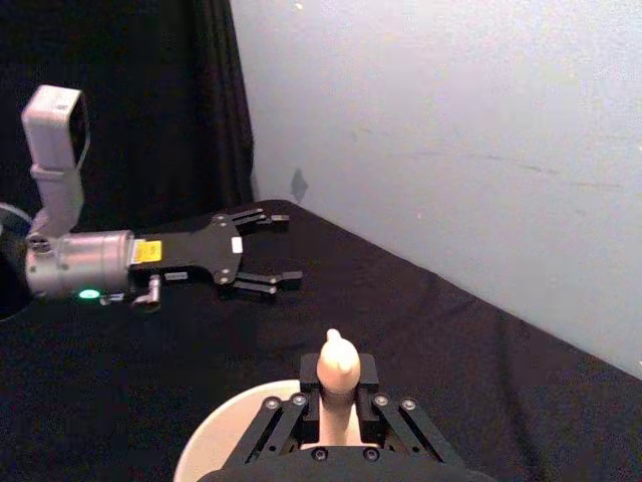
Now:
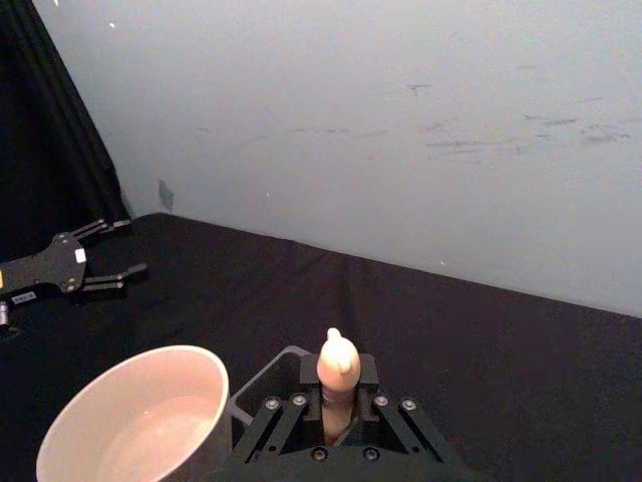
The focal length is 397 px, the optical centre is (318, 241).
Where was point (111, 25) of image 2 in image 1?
[298, 6]
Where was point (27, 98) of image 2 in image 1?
[195, 65]
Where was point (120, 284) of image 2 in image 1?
[273, 289]
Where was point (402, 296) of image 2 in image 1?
[584, 391]
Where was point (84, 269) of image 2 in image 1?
[239, 262]
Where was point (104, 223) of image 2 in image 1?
[262, 213]
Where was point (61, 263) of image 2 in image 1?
[218, 249]
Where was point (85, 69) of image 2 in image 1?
[255, 46]
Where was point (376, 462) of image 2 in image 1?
on the gripper
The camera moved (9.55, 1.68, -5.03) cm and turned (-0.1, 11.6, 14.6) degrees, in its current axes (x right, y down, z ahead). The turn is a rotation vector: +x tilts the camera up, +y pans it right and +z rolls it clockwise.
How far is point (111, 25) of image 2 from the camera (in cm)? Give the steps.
Match in image 1: (298, 6)
Lens distortion: small
Corrected for the turn = (298, 6) rotated by (0.1, -11.6, -14.6) degrees = (154, 18)
Parallax in x = 154 − 111 = 43 px
Pixels from centre = 154 − 318 = -164 px
Depth = (focal length × move right − pixels from centre × move ahead) / parallax = (397 × 9.55 − (-164) × (-5.03)) / 43 = (3791.35 − 824.92) / 43 = 2966.43 / 43 = 69.0 cm
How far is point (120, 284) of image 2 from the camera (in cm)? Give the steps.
Match in image 1: (273, 289)
Lens distortion: small
Corrected for the turn = (273, 289) rotated by (0.1, -11.6, -14.6) degrees = (204, 311)
Parallax in x = 204 − 120 = 84 px
Pixels from centre = 204 − 318 = -114 px
Depth = (focal length × move right − pixels from centre × move ahead) / parallax = (397 × 9.55 − (-114) × (-5.03)) / 84 = (3791.35 − 573.42) / 84 = 3217.93 / 84 = 38.3 cm
